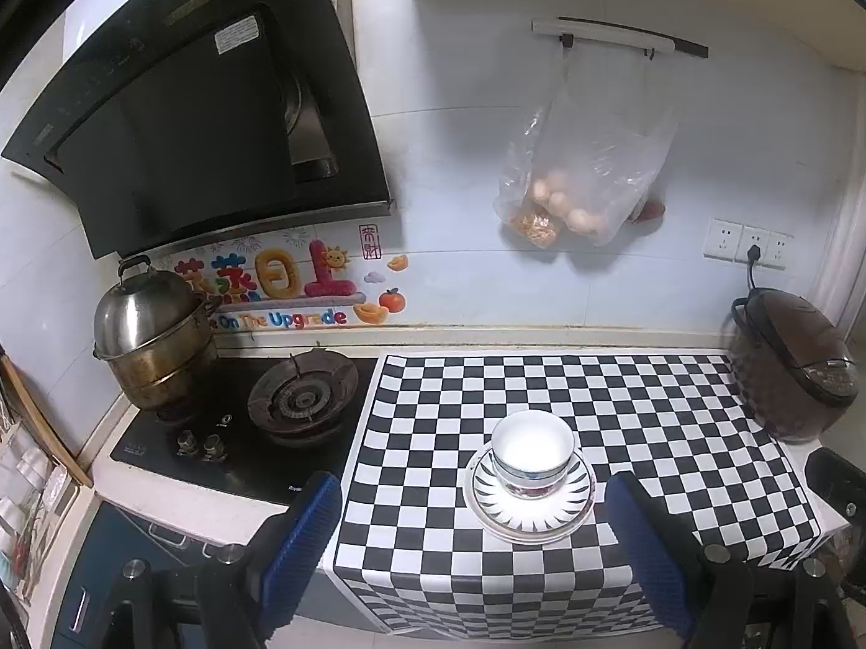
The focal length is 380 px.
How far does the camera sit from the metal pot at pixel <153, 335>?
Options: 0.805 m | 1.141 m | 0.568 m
0.568 m
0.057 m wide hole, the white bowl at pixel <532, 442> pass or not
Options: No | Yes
No
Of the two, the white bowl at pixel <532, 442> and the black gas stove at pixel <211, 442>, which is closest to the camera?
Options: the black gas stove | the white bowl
the white bowl
